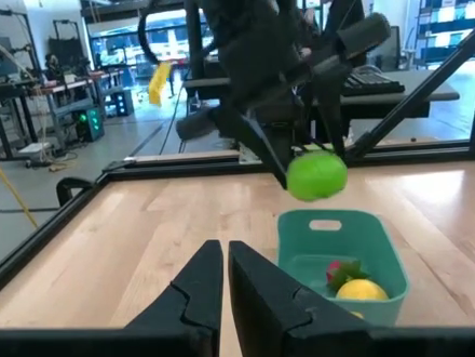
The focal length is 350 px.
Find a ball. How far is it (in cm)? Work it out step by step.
Position in the image: (317, 172)
Endpoints: (287, 176), (347, 176)
Apparent span = 347 - 287 = 60 px
True span: about 4.8 cm
Depth = focal length * true span / apparent span = 350 * 4.8 / 60 = 28.0 cm
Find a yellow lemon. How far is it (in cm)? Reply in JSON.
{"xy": [361, 290], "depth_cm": 28.5}
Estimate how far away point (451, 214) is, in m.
0.456
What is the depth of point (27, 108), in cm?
383.0
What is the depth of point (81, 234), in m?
0.533
